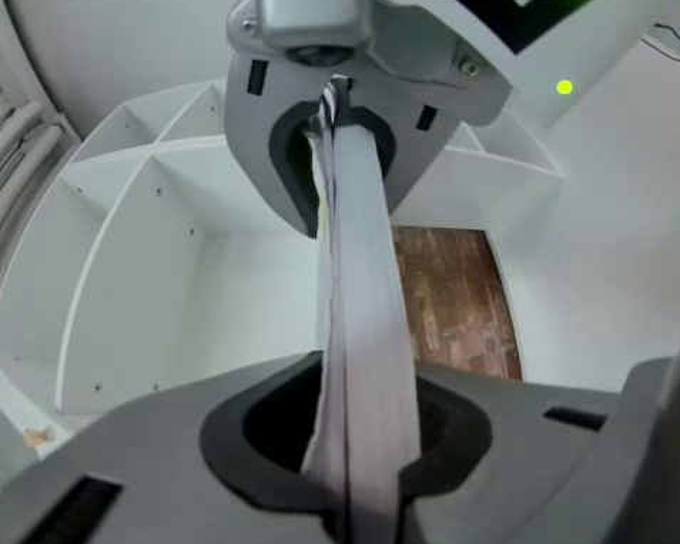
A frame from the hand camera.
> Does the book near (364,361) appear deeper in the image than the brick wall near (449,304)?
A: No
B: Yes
A
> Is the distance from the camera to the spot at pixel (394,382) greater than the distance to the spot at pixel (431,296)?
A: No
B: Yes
A
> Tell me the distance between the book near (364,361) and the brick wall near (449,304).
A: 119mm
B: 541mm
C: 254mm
B
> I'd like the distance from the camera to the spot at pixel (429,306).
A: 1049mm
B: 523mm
B
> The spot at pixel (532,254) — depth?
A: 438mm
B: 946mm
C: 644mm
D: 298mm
A
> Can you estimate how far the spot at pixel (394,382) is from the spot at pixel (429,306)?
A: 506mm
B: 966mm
A
